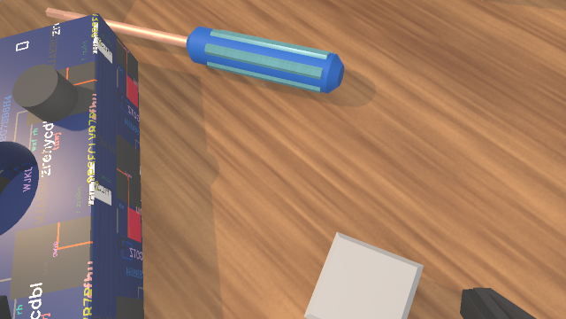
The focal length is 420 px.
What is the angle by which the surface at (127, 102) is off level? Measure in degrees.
90

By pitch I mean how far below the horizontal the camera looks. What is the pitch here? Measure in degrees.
66

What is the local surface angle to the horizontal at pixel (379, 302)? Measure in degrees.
0

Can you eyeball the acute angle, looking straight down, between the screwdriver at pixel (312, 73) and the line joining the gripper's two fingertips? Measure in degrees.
21

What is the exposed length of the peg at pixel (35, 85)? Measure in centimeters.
1

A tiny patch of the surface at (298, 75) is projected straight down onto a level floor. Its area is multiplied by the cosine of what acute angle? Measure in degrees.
68

